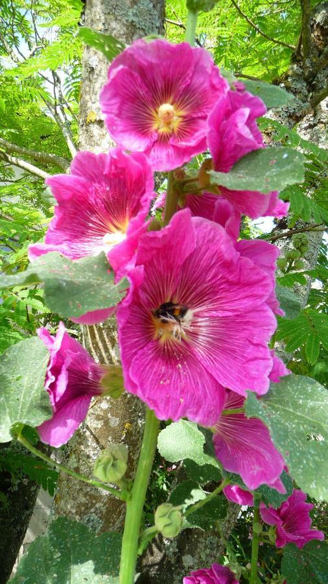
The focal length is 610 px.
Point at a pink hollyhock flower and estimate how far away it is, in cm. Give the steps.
Pixel: (193, 322)
Edge pixels: (187, 209), (197, 421)
Size in pixels = sqrt((197 - 187)^2 + (421 - 209)^2) = 212 px
Actual size: about 10.5 cm
Depth = focal length * actual size / size in pixels = 610 * 10.5 / 212 = 30.2 cm
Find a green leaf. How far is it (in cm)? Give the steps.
Pixel: (263, 170)
Edge pixels: (210, 181), (303, 163)
Size in pixels = sqrt((303 - 210)^2 + (181 - 163)^2) = 95 px
Actual size: about 4.3 cm
Depth = focal length * actual size / size in pixels = 610 * 4.3 / 95 = 27.6 cm
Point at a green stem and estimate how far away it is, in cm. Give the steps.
Pixel: (70, 471)
Edge pixels: (17, 438), (126, 498)
Size in pixels = sqrt((126 - 17)^2 + (498 - 438)^2) = 124 px
Actual size: about 7.0 cm
Depth = focal length * actual size / size in pixels = 610 * 7.0 / 124 = 34.4 cm
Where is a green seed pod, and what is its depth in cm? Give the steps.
Pixel: (111, 464)
Edge pixels: (102, 480), (122, 444)
Size in pixels = sqrt((122 - 102)^2 + (480 - 444)^2) = 41 px
Actual size: about 2.2 cm
Depth = focal length * actual size / size in pixels = 610 * 2.2 / 41 = 32.7 cm
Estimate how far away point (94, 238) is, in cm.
34.4
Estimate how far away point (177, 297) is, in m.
0.313
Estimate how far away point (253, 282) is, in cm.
29.9
